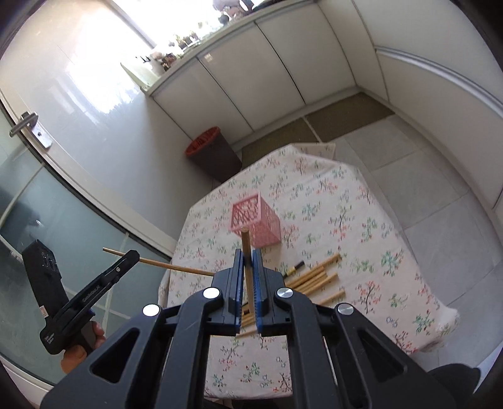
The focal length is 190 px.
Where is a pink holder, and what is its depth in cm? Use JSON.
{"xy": [247, 215], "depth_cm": 43.6}
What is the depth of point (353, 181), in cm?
40.9
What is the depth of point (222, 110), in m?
1.149
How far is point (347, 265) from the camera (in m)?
0.315
